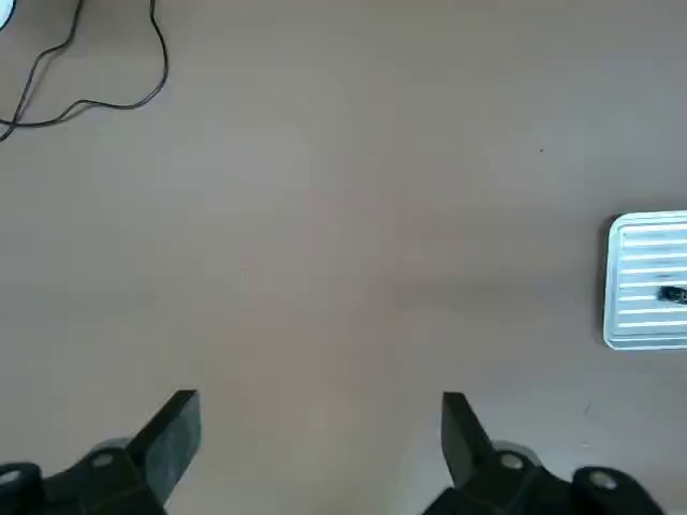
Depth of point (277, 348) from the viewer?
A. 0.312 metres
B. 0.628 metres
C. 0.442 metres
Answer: B
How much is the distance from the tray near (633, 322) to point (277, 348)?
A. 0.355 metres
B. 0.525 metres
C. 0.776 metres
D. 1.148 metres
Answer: B
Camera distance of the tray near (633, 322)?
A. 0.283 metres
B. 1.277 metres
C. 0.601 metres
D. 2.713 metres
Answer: C
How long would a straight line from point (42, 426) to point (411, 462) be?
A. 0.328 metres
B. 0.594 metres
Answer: B
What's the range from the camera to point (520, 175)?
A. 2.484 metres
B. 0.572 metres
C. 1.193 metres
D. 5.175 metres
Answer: B
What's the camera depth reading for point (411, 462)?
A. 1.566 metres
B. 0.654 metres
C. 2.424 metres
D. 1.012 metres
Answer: B
